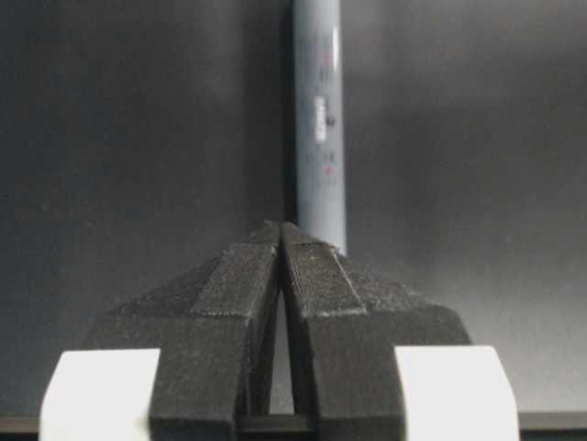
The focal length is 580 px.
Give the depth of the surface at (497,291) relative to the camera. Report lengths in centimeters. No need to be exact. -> About 27 centimeters from the camera.
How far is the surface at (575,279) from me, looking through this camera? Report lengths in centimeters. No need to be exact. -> Somewhere near 27 centimeters.
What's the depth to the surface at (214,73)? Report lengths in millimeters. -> 283 millimeters from the camera.
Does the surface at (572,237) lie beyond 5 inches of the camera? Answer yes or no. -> yes
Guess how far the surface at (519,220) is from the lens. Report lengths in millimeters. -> The camera is 275 millimeters from the surface at (519,220).
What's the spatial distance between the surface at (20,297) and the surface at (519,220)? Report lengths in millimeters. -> Around 233 millimeters, point to point.
